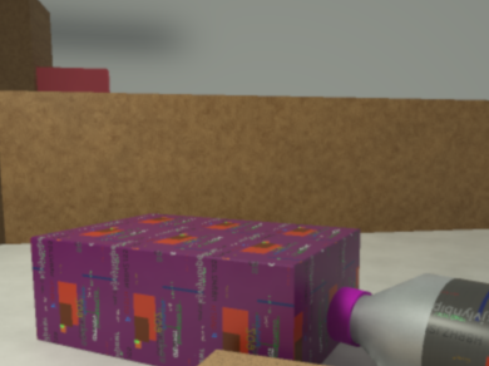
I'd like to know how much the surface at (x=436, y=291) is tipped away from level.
approx. 25 degrees
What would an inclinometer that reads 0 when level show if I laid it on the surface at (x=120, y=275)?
approx. 90 degrees
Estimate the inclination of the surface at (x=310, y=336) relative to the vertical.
approx. 0 degrees
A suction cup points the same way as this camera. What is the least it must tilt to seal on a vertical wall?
approx. 4 degrees
